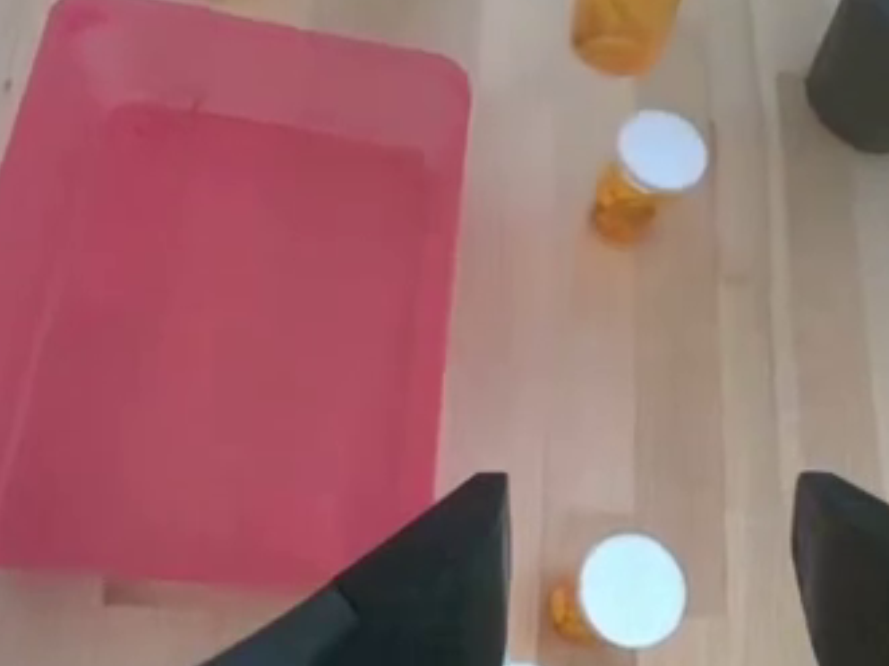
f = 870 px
What's the fingertip-to-target distance if the target is the amber pill bottle at pixel [624, 1] (metres)? Round it. 0.26m
